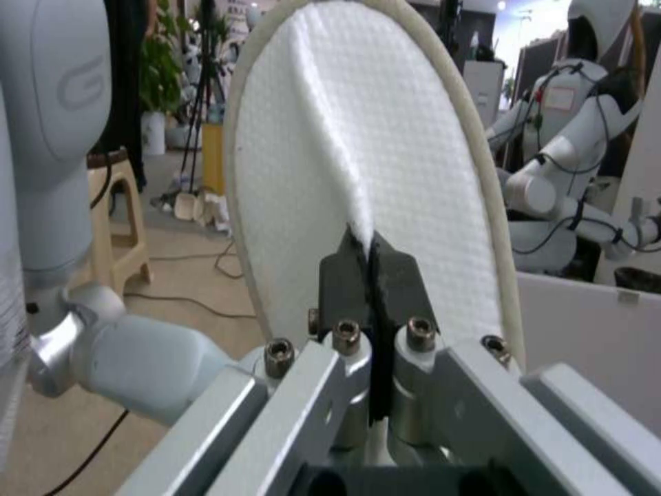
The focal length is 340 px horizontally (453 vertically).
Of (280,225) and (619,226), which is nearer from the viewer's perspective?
(280,225)

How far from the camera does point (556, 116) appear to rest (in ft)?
3.81

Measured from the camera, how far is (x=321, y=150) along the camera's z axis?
14.3cm

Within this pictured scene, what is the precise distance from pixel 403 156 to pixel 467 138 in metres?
0.03

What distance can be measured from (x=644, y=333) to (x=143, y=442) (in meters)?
1.28

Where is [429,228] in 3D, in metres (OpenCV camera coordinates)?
(0.043, -0.006, 0.147)

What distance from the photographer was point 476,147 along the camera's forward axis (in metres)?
0.15

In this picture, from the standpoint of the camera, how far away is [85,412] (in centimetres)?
92.1

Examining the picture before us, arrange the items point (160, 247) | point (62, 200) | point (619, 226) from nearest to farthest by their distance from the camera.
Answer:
1. point (62, 200)
2. point (619, 226)
3. point (160, 247)

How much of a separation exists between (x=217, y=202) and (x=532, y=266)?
1859mm

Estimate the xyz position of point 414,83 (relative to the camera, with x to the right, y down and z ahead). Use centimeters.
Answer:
(3.7, -5.5, 14.9)

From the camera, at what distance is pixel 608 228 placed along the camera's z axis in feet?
3.35

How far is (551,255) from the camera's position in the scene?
1187mm

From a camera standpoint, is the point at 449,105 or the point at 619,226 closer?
the point at 449,105

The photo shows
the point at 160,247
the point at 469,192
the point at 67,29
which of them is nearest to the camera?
the point at 469,192

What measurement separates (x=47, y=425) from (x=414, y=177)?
1.15m

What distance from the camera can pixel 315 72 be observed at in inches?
5.93

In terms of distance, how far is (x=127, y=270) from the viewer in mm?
1480

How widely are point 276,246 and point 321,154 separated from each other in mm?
42

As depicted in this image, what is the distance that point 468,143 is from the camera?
14.7 cm

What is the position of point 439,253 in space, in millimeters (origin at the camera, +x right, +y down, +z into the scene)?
(47, 2, 146)

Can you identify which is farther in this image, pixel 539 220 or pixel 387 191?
pixel 539 220

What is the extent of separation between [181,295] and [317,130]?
62.04 inches
